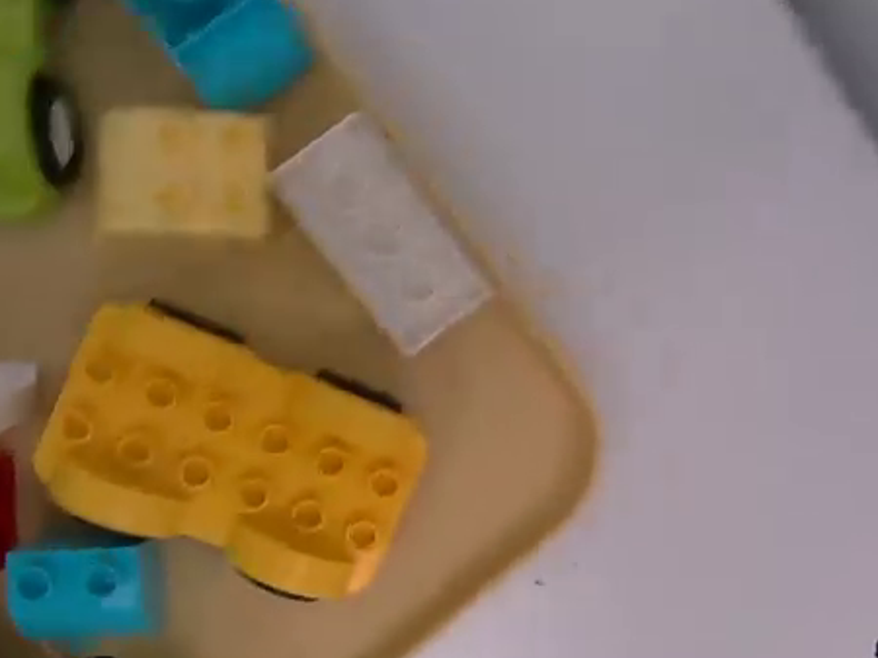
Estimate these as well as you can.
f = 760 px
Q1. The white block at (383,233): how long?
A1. 6.4 cm

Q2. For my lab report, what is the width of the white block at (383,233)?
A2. 3.2 cm

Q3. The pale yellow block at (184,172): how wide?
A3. 4.6 cm

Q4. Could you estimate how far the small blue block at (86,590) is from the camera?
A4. 19.4 cm

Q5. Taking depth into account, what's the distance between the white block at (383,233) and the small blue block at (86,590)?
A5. 12.5 cm

